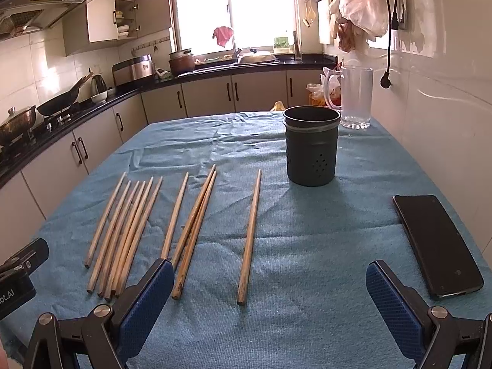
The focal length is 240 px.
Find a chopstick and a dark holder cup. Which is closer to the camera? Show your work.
Chopstick: at (243, 283), depth ~ 20.3 cm
Dark holder cup: at (311, 133), depth ~ 29.1 cm
Compare the depths: 20.3 < 29.1
Closer to the camera: chopstick
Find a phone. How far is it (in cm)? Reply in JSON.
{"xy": [449, 269], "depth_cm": 18.3}
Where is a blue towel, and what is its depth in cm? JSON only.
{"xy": [311, 353], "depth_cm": 15.1}
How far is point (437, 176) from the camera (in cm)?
46.8
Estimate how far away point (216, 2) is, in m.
1.568
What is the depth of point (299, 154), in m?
0.316
